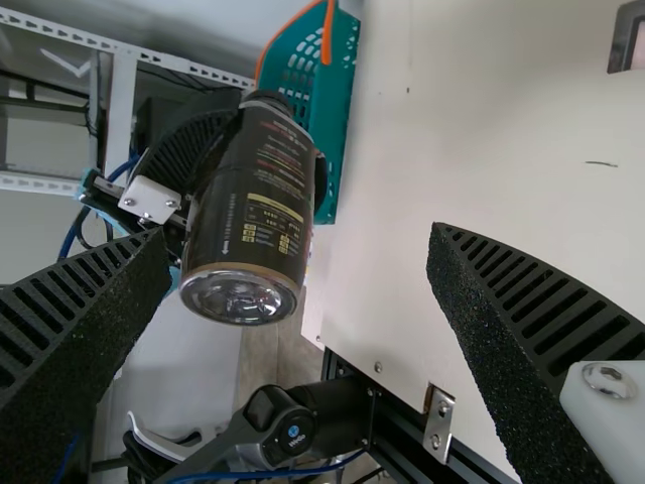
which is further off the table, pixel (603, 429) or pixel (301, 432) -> Pixel (603, 429).
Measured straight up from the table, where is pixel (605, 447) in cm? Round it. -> About 28 cm.
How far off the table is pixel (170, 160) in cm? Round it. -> About 30 cm.
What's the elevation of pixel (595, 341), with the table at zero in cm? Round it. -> About 26 cm.
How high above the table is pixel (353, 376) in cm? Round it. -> About 0 cm.
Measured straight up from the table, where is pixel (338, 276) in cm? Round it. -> About 0 cm.
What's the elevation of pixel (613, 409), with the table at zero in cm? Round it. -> About 28 cm.
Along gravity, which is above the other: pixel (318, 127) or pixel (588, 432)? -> Pixel (588, 432).
